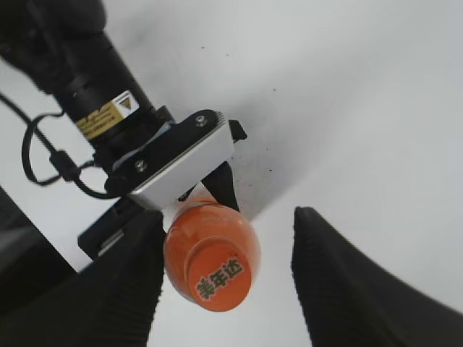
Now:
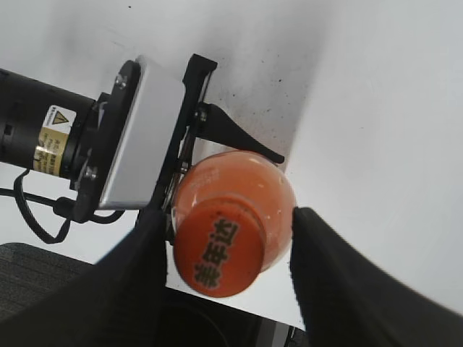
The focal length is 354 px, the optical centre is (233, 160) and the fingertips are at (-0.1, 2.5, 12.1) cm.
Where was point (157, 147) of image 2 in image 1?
[191, 177]
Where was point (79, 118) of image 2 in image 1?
[138, 112]
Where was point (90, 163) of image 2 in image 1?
[145, 157]
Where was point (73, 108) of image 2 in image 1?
[139, 102]
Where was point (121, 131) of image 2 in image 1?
[180, 153]
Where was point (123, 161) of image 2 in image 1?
[168, 172]
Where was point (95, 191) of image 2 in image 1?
[135, 180]
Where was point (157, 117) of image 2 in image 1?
[206, 158]
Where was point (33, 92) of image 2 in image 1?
[121, 72]
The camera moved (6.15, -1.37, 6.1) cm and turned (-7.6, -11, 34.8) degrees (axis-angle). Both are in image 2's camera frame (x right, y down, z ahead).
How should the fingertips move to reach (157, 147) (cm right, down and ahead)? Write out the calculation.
In image 1: (191, 177)
Lens distortion: small
Corrected for the turn = (191, 177) rotated by (7.6, 11, -34.8) degrees = (258, 133)
Shift in x = 258 − 157 = 101 px
Pixels from centre = 258 − 233 = 25 px
Depth = (focal length × move right − pixels from centre × move ahead) / shift = (354 × 6.15 − 25 × 6.1) / 101 = (2177.1 − 152.5) / 101 = 2024.6 / 101 = 20.0 cm
Right of the camera = (x − centre x) × depth / focal length = (157 − 233) × 20.0 / 354 = -4.3 cm
Down from the camera = (y − centre y) × depth / focal length = (147 − 160) × 20.0 / 354 = -0.7 cm
From the fingertips = (right, down, depth) − fingertips = (-4.3, -0.7, 20.0) − (-0.1, 2.5, 12.1) = (-4.2, -3.2, 7.9) cm
Is that point where the fingertips would close? no
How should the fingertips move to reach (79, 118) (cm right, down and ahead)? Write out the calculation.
In image 1: (138, 112)
Lens distortion: small
Corrected for the turn = (138, 112) rotated by (7.6, 11, -34.8) degrees = (180, 111)
Shift in x = 180 − 79 = 101 px
Pixels from centre = 180 − 233 = -53 px
Depth = (focal length × move right − pixels from centre × move ahead) / shift = (354 × 6.15 − (-53) × 6.1) / 101 = (2177.1 − (-323.3)) / 101 = 2500.4 / 101 = 24.8 cm
Right of the camera = (x − centre x) × depth / focal length = (79 − 233) × 24.8 / 354 = -10.8 cm
Down from the camera = (y − centre y) × depth / focal length = (118 − 160) × 24.8 / 354 = -2.9 cm
From the fingertips = (right, down, depth) − fingertips = (-10.8, -2.9, 24.8) − (-0.1, 2.5, 12.1) = (-10.7, -5.4, 12.7) cm
Is that point where the fingertips would close? no
